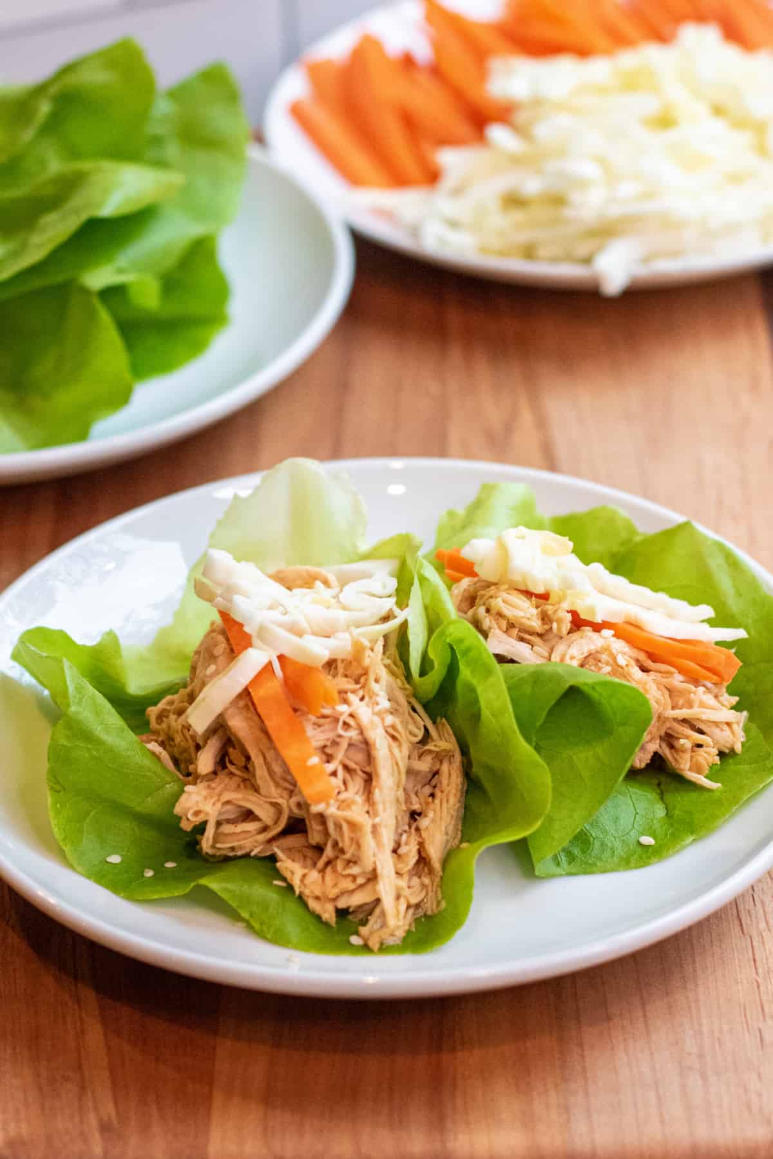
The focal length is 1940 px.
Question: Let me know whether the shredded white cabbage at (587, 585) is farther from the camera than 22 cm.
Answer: Yes

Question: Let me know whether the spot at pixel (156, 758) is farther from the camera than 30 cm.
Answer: Yes

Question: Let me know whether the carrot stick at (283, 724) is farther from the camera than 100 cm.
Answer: No

